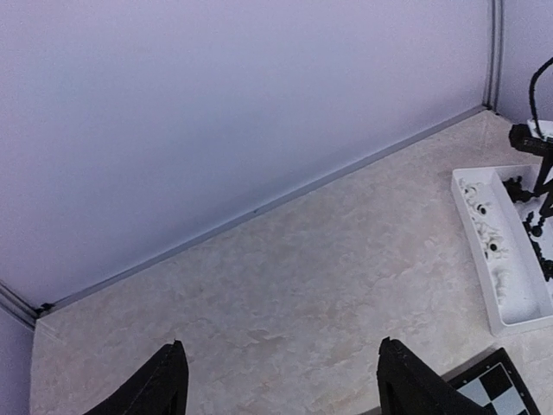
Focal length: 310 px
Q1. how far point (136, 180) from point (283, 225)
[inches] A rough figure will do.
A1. 10

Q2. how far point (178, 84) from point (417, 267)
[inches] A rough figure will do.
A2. 16

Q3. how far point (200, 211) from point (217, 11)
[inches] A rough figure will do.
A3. 13

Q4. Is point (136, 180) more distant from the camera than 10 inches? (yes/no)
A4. Yes

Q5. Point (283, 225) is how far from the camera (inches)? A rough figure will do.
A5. 19

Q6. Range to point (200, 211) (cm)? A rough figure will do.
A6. 52

